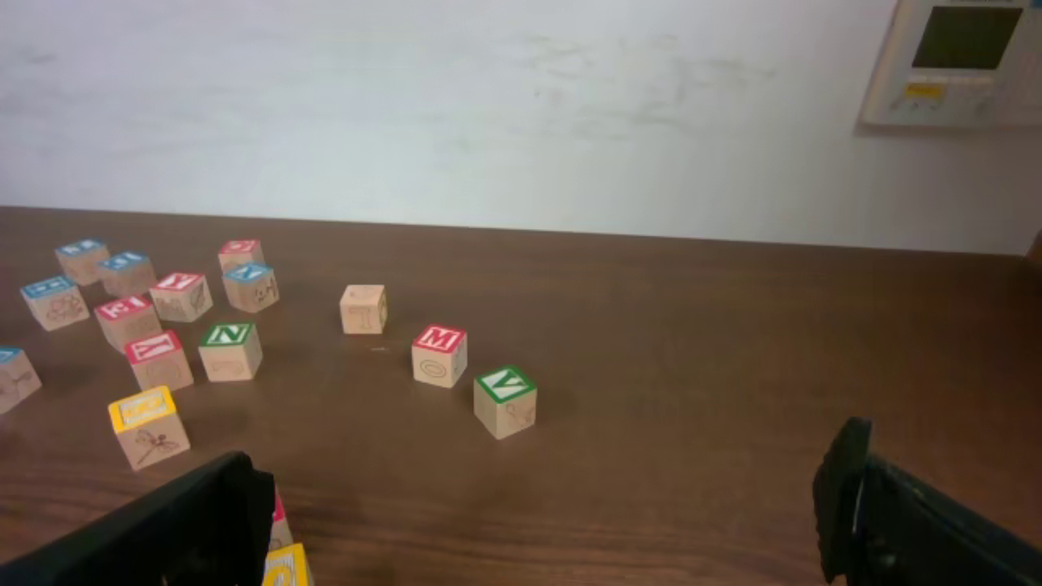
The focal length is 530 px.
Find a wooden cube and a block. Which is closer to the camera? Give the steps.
Wooden cube: at (505, 389), depth: about 33.3 cm
Block: at (147, 420), depth: about 29.9 cm
Depths: 29.9 < 33.3
Answer: block
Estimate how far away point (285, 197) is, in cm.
62.6
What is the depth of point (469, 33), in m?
0.531
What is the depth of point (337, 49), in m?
0.544
